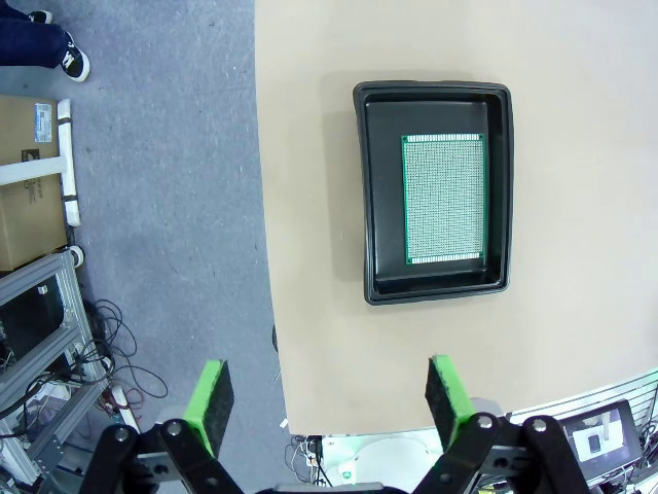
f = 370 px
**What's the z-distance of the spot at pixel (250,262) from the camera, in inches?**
50.1

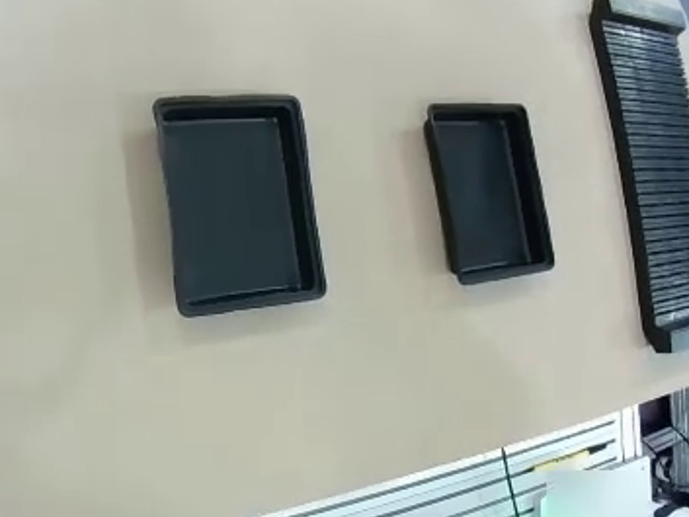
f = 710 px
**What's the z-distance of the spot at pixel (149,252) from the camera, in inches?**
23.5

